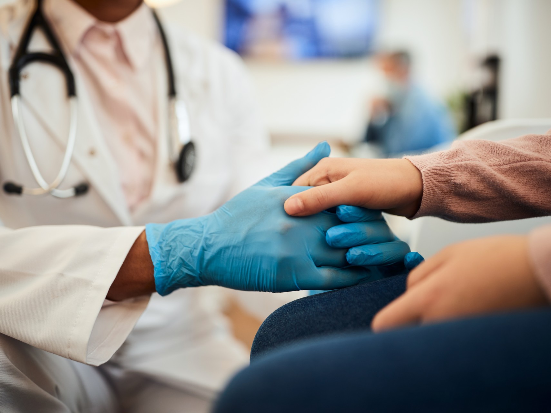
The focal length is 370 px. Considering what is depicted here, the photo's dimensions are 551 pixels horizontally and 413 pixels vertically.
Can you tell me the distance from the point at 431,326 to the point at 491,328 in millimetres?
41

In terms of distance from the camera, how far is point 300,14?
10.7 feet

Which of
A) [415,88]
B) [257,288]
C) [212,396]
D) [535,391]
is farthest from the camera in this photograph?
[415,88]

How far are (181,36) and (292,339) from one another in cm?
96

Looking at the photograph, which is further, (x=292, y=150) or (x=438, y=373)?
(x=292, y=150)

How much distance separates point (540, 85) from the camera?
1.64 metres

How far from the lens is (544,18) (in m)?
1.60

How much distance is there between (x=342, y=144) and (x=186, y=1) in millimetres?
1923

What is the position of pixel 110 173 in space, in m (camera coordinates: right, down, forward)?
(-0.36, -0.07, 0.81)

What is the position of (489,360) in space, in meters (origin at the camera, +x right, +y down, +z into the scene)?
(0.15, 0.11, 0.26)

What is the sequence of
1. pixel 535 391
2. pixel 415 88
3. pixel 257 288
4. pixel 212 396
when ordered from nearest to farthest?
pixel 535 391, pixel 257 288, pixel 212 396, pixel 415 88

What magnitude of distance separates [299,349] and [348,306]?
153mm

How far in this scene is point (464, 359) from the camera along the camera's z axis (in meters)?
0.26

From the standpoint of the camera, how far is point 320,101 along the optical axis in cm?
351

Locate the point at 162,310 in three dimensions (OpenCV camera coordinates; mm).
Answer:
(-276, 253, 909)

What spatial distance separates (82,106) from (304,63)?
2.86 meters

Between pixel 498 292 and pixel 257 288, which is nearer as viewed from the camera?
pixel 498 292

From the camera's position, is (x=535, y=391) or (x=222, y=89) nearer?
(x=535, y=391)

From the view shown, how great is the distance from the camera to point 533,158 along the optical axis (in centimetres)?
52

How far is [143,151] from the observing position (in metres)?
0.94

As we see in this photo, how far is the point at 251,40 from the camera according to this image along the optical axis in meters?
3.34

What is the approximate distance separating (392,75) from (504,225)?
2.74 metres

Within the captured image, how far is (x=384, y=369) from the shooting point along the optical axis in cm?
26
